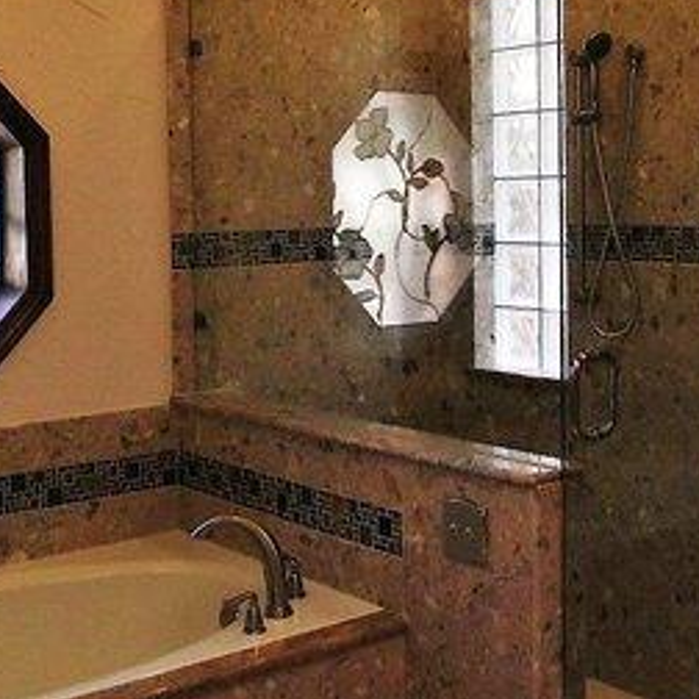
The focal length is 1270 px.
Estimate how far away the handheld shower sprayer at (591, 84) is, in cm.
304.9
